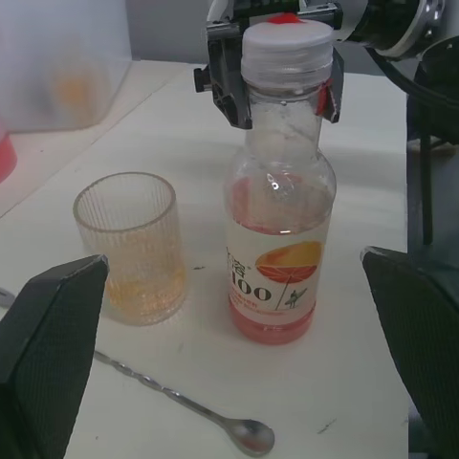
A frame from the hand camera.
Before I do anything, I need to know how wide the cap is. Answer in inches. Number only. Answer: 1.5
